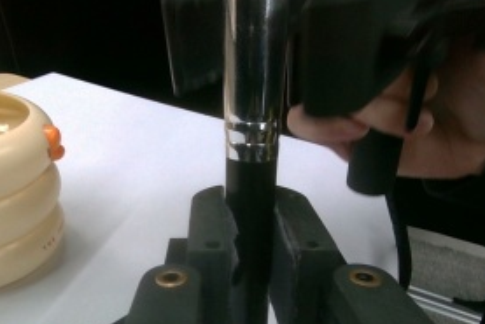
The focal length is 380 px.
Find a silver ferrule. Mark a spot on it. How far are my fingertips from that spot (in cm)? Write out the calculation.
Where the fingertips would meet: at (242, 220), depth ≈ 11.4 cm
Silver ferrule: at (254, 0), depth ≈ 7.6 cm
Forward = object depth - fingertip depth = 7.6 - 11.4 = -3.8 cm
Right of the fingertips ≈ -0.1 cm
Down from the fingertips ≈ -4.6 cm
Total distance = √(forward² + right² + down²) = √((-3.8)² + (-0.1)² + (-4.6)²) = 6.0 cm
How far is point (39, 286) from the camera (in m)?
0.245
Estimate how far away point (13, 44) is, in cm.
128.9
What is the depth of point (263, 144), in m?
0.075
